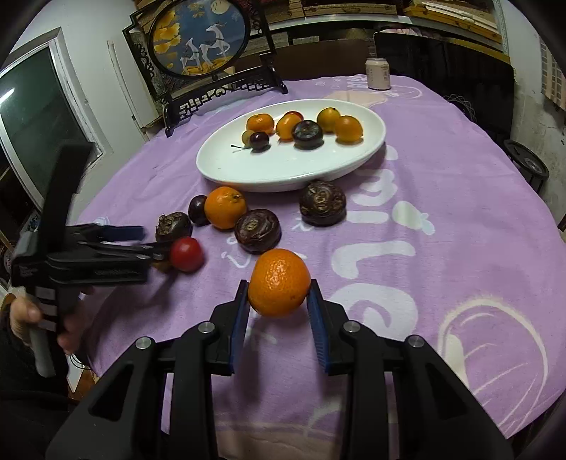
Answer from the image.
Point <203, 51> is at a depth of forty-five centimetres.
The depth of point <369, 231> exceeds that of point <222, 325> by nine centimetres.
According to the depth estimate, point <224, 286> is seventeen centimetres from the camera.
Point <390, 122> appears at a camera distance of twenty-nine centimetres.
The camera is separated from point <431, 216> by sixteen centimetres.
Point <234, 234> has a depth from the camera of twenty centimetres.
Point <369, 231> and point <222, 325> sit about fourteen centimetres from each other.
